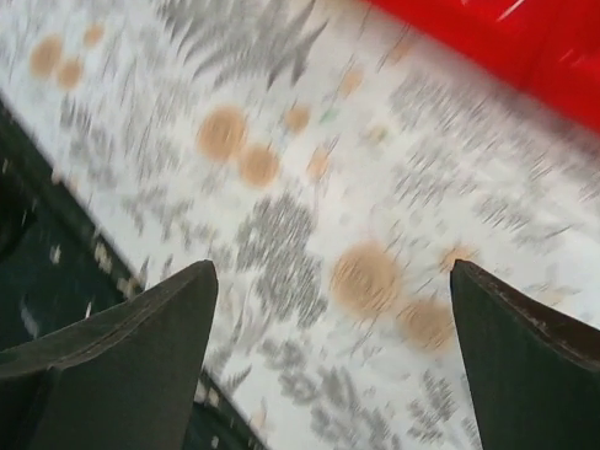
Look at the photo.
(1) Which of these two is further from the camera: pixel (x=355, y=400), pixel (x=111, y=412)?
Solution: pixel (x=355, y=400)
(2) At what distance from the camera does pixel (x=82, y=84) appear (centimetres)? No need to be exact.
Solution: 41
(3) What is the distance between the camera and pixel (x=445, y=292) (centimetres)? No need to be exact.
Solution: 26
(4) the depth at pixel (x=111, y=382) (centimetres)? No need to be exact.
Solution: 9
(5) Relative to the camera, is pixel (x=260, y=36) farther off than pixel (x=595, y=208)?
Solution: yes
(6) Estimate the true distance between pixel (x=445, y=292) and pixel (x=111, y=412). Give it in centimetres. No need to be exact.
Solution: 20
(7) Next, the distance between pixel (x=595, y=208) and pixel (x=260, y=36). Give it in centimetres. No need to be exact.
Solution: 24
